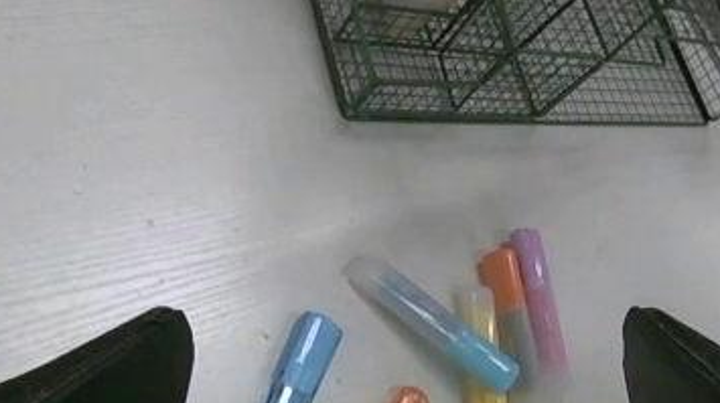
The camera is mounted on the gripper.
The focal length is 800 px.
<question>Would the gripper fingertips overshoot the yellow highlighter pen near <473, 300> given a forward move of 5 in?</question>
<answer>no</answer>
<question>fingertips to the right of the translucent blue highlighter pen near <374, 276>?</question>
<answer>yes</answer>
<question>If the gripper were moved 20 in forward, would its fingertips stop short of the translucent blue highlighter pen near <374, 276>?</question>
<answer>no</answer>
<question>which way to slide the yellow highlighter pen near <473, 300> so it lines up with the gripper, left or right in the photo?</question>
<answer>left</answer>
